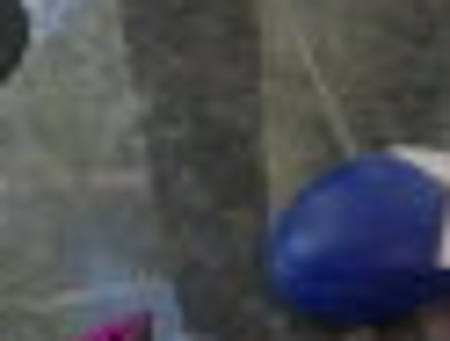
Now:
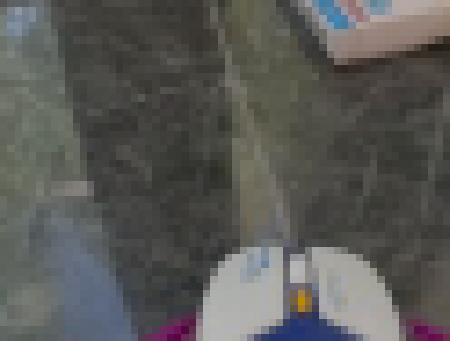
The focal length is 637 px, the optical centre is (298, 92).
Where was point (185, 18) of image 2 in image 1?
out of view
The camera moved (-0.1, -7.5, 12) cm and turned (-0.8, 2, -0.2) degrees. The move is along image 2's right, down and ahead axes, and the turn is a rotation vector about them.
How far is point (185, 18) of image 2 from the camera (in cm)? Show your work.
Match in image 1: out of view, so can't triangulate
Depth by eye ~ 35.2 cm
